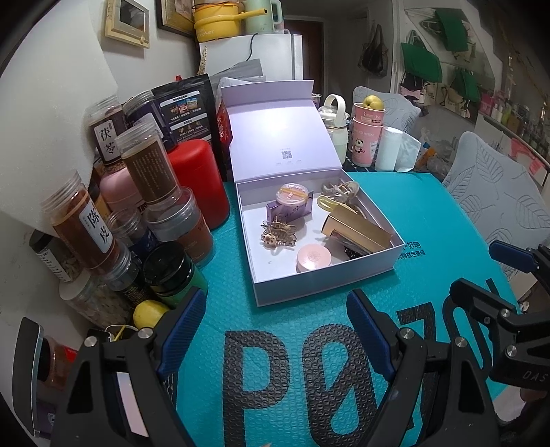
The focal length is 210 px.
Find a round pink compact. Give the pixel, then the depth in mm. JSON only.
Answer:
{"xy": [314, 257], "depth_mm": 299}

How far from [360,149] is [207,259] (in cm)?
47.5

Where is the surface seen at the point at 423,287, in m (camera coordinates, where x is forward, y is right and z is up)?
(0.269, 0.240, -0.089)

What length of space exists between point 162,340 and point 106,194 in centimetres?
28.9

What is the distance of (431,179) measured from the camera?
0.480 meters

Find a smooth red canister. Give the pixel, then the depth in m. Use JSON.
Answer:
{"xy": [199, 182], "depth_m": 0.315}

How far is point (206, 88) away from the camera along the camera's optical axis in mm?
344

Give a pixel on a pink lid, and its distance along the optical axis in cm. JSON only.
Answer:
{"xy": [293, 193], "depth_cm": 34.2}

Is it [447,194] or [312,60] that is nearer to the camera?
[447,194]

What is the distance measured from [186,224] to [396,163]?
1.855ft

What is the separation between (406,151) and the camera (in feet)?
1.545

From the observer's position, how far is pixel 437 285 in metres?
0.267

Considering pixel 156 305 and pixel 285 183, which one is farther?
pixel 285 183

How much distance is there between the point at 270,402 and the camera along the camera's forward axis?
0.182m

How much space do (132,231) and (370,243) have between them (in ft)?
1.099

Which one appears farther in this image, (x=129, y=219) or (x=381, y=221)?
(x=381, y=221)

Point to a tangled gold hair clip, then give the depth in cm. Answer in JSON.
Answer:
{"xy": [278, 233], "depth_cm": 34.6}

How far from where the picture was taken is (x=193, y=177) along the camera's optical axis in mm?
304

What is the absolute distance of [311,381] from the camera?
0.200 m

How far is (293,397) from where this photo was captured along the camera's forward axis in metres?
0.185

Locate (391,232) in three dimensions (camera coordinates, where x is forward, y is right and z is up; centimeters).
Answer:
(29.4, 18.3, 0.0)
